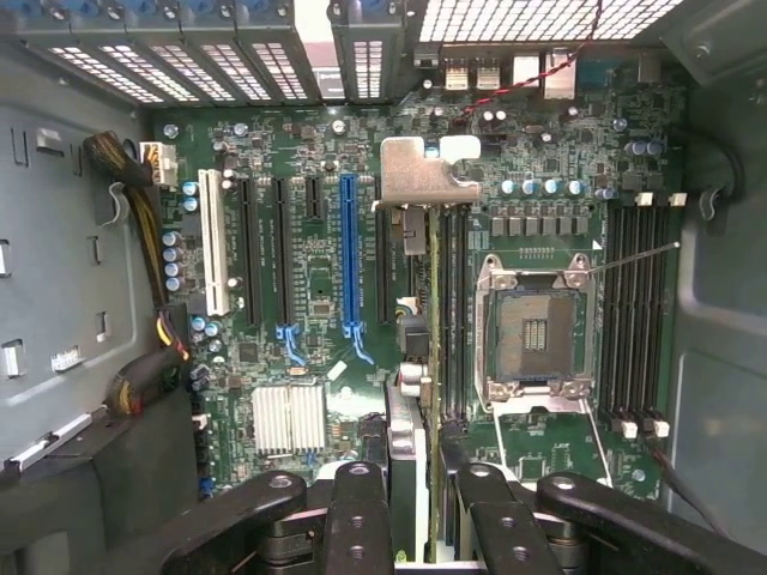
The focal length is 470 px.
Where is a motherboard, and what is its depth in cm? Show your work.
Position in the image: (328, 296)
Endpoints: (167, 275), (674, 280)
Span in pixels = √((674 - 167)² + (280 - 275)²) = 507 px
True span ≈ 31.8 cm
Distance from the camera = focal length × true span / span in pixels = 470 × 31.8 / 507 = 29.5 cm
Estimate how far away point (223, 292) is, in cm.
28.3
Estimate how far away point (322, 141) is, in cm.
28.4
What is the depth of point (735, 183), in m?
0.25
